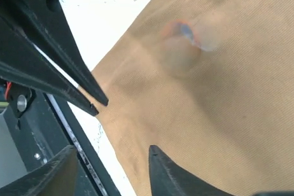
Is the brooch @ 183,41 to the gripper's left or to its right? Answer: right
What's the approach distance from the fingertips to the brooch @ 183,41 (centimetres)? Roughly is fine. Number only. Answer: 15
